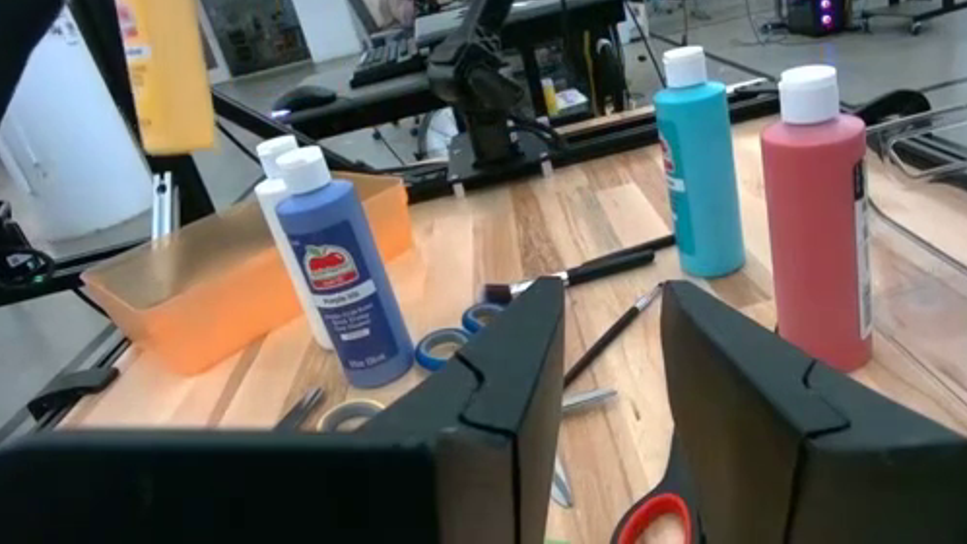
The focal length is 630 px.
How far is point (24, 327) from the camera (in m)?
3.007
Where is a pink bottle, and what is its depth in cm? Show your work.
Pixel: (816, 138)
Opposite edges: (770, 219), (865, 216)
Size in pixels = sqrt((865 - 770)**2 + (219 - 216)**2) = 95 px
Real size ~ 4.5 cm
Depth = focal length * real size / size in pixels = 630 * 4.5 / 95 = 29.8 cm
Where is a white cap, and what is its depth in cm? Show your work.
Pixel: (808, 80)
Opposite edges: (779, 94), (837, 94)
Size in pixels = 837 - 779 = 58 px
Real size ~ 2.6 cm
Depth = focal length * real size / size in pixels = 630 * 2.6 / 58 = 28.2 cm
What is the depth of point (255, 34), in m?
4.502
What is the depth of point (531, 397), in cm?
6.8
